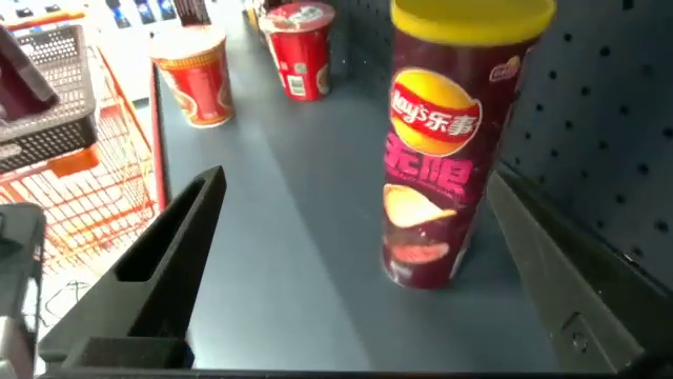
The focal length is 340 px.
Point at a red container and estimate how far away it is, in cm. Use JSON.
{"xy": [187, 54], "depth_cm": 39.3}
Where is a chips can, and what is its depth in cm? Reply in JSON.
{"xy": [464, 40], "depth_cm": 14.0}
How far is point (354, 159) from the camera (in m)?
0.417
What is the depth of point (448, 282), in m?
0.289
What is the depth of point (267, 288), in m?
0.300
